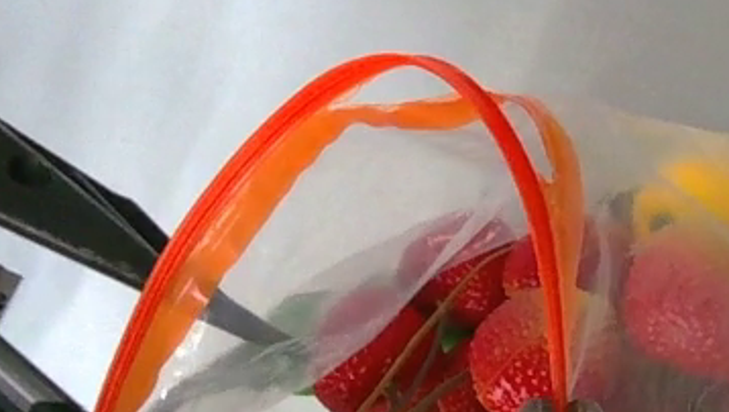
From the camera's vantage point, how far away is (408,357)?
0.199 metres

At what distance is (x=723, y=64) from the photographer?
370mm

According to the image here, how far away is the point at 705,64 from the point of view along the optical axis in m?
0.374

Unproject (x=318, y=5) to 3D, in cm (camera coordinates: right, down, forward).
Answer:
(-2.1, -10.7, 50.8)

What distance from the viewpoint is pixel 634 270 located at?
7.22 inches

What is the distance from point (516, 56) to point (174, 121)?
216mm

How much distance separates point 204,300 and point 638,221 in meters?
0.094

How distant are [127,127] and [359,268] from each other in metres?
0.401

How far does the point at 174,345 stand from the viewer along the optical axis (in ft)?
0.631

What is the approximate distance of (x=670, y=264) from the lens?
186 mm

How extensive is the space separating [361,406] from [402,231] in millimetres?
43

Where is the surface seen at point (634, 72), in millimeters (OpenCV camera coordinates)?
(122, -62, 393)

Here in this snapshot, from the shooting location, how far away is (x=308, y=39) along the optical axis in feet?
1.659

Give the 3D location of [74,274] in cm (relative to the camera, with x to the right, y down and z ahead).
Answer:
(-16.6, 4.3, 56.6)

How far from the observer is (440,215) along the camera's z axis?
0.193 meters

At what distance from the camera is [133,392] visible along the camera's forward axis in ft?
0.630
